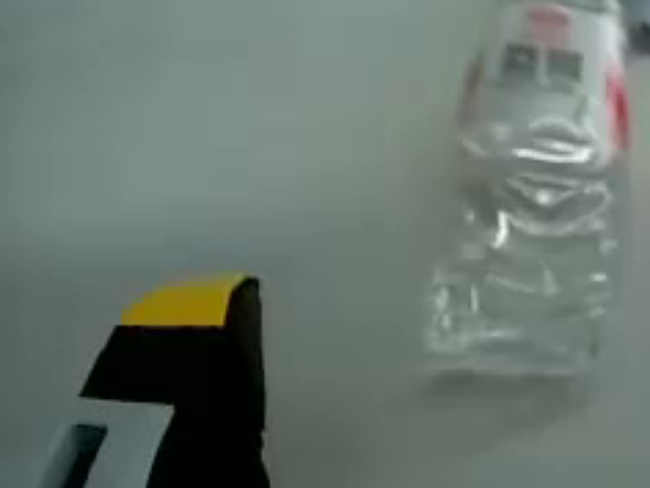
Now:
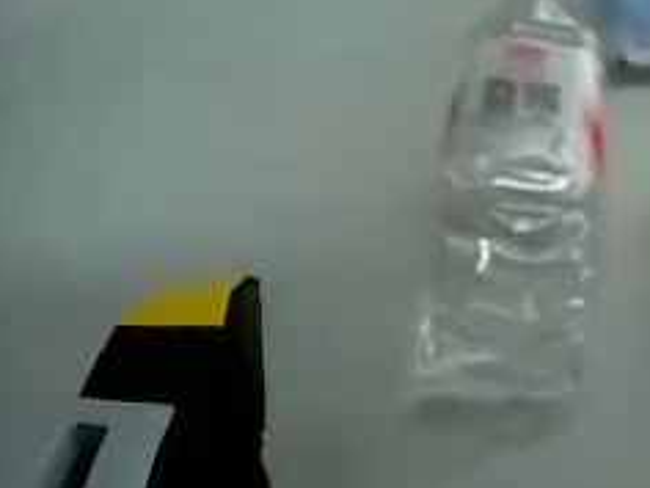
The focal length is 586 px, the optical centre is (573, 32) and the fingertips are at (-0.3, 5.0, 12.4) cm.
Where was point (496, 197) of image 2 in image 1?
[516, 167]
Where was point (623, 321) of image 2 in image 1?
[644, 295]
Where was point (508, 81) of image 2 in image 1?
[529, 47]
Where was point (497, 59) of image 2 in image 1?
[518, 24]
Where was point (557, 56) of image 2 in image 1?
[580, 22]
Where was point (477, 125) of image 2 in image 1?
[497, 92]
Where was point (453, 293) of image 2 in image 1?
[469, 266]
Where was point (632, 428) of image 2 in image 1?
out of view
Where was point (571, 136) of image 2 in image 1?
[594, 105]
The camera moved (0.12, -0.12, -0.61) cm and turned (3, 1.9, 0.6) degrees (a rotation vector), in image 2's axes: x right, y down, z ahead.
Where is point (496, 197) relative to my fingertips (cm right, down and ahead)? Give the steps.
In image 1: (516, 167)
Lens distortion: small
With the camera's turn undone = (516, 167) rotated by (-3, -1.9, -0.6) degrees = (497, 201)
Disparity in y = 201 − 197 = 4 px, too small to triangulate
Depth ≈ 16.9 cm
Right of the camera ≈ -2.3 cm
Down from the camera ≈ 4.9 cm
Offset = (right, down, depth) − fingertips = (-2.3, 4.9, 16.9) − (-0.3, 5.0, 12.4) = (-2.0, -0.1, 4.5) cm
Between the fingers? no
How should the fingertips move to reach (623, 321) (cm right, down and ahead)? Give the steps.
In image 1: (644, 295)
Lens distortion: too large to triangulate
Depth ≈ 19.4 cm
Right of the camera ≈ 1.8 cm
Down from the camera ≈ 10.4 cm
Offset = (right, down, depth) − fingertips = (1.8, 10.4, 19.4) − (-0.3, 5.0, 12.4) = (2.1, 5.4, 7.0) cm
Between the fingers? no
